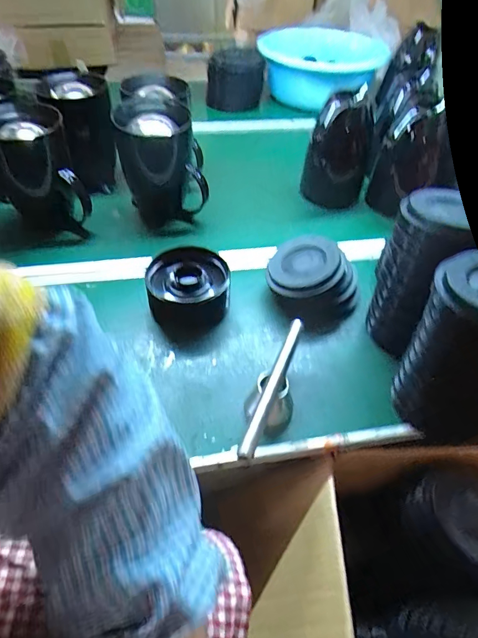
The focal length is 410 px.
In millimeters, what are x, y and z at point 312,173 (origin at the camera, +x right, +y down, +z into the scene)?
(153, -303, 853)

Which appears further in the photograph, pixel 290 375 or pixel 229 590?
pixel 290 375

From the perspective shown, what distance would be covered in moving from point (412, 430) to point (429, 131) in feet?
1.85

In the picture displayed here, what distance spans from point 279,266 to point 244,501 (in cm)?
35.3

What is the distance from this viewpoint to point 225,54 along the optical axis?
1.14 metres

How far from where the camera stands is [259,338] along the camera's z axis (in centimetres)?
61.5

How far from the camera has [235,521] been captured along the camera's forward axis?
0.57m

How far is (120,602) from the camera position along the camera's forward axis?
8.17 inches

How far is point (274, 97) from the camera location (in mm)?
1207

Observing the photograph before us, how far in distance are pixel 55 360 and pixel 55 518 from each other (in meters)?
0.08

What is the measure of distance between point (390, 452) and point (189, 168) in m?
0.56

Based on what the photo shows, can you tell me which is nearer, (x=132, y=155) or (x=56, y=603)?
(x=56, y=603)

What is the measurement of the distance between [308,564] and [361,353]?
30.1 centimetres

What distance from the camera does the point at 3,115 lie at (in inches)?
25.96

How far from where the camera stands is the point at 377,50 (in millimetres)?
1191

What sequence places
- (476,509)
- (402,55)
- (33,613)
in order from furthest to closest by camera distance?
(402,55) → (476,509) → (33,613)

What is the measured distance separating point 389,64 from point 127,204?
0.91 metres

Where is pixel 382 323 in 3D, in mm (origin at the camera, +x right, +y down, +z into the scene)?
(220, 7, 631)

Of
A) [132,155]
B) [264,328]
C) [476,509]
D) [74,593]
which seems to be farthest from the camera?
[132,155]

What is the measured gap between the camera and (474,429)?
0.53 metres

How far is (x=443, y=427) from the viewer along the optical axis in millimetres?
528

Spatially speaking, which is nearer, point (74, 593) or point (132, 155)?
point (74, 593)

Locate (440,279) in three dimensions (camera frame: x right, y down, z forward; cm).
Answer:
(22.0, -4.3, 44.7)
